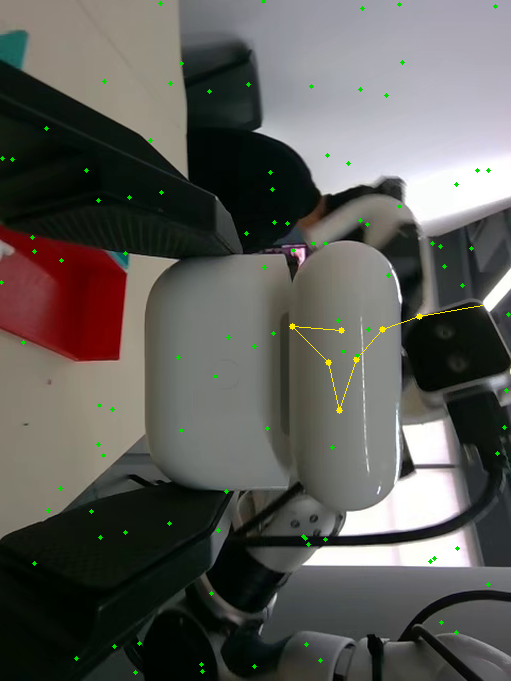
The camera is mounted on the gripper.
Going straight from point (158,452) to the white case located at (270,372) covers 1.1 inches.
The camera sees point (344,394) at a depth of 2.9 inches.
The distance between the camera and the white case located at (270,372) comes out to 3.4 inches.
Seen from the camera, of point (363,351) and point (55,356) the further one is point (55,356).
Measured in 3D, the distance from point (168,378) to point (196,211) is 1.3 inches.
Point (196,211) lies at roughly 2.9 inches from the camera.
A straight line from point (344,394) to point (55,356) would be 12.5 inches long.
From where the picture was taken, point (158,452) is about 3.3 inches away.
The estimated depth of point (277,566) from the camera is 11.6 inches.
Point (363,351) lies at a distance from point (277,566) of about 10.7 inches.
